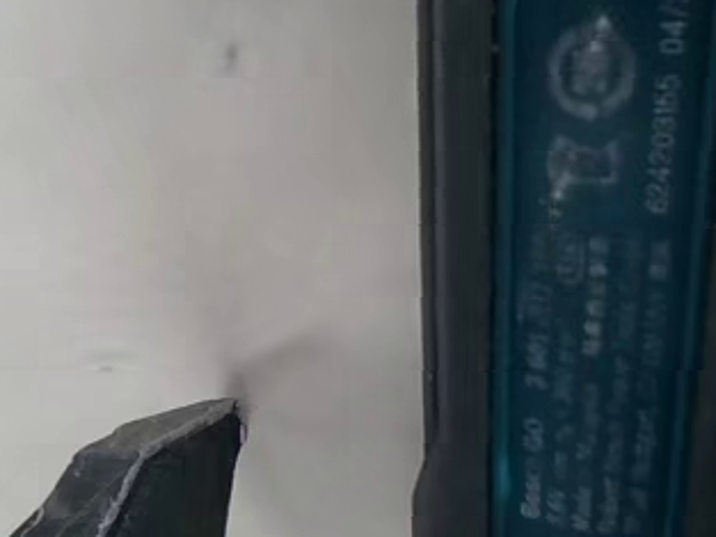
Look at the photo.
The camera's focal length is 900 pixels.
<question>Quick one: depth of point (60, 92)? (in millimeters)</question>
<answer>~94 mm</answer>
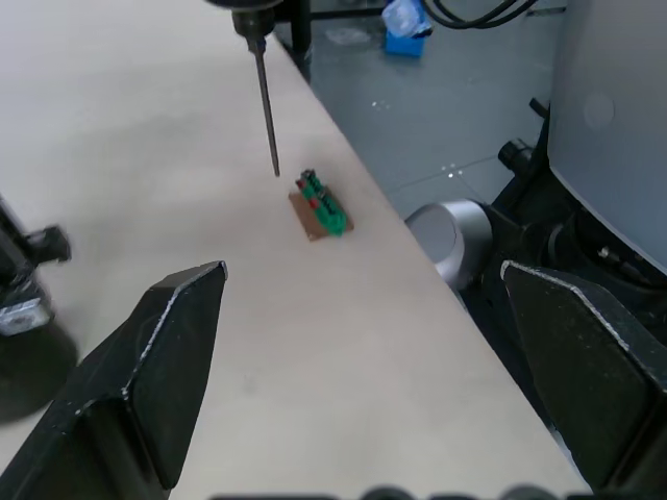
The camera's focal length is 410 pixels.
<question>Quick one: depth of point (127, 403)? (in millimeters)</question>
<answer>~57 mm</answer>
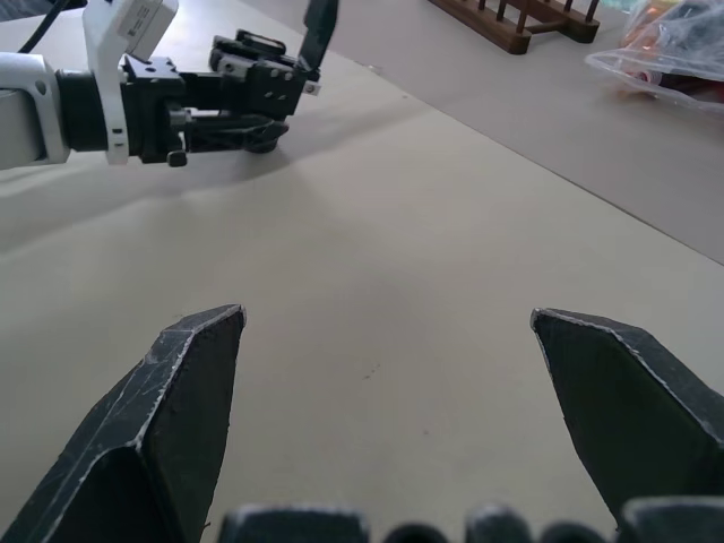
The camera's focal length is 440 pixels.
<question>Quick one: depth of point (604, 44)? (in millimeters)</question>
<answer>~501 mm</answer>
